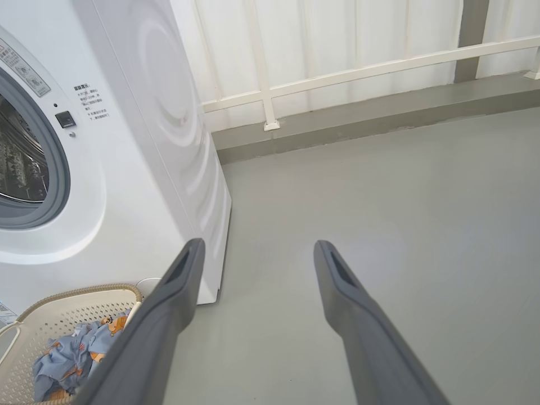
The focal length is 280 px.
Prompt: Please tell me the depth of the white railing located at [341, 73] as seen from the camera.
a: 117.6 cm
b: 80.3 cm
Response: a

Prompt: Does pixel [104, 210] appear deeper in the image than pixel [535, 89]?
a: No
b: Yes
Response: a

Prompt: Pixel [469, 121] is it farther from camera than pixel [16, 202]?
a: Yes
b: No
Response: a

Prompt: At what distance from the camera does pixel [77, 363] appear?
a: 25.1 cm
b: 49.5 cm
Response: b

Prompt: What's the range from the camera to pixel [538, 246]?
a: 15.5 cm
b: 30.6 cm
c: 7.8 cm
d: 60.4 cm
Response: d

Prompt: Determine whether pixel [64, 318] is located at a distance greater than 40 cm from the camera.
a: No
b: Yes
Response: b

